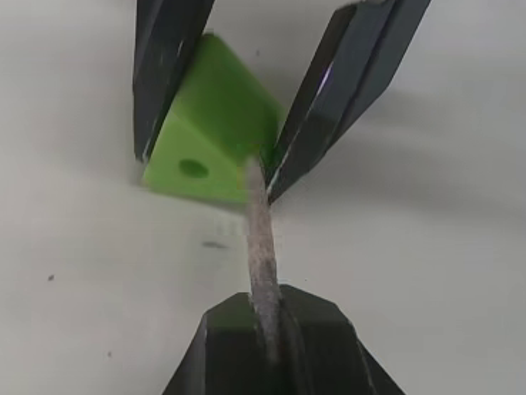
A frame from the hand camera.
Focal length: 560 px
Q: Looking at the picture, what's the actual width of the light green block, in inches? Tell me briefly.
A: Just about 1.1 inches.
